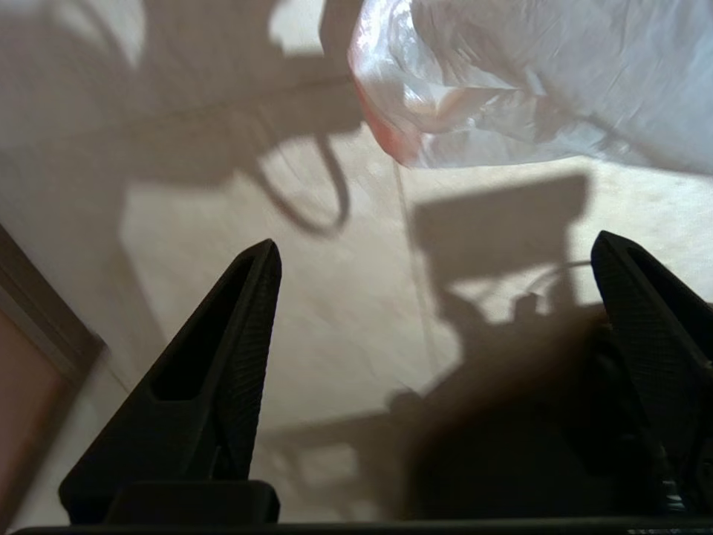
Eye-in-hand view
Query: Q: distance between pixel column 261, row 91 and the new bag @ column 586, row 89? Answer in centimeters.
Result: 22.3 centimeters
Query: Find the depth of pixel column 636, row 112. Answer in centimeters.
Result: 35.1 centimeters
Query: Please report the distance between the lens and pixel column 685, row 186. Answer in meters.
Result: 0.392 meters
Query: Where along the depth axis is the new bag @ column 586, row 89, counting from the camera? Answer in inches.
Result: 13.0 inches
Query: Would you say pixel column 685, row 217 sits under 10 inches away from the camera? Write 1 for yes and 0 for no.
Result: 0
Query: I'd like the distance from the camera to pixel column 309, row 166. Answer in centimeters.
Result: 36.6 centimeters
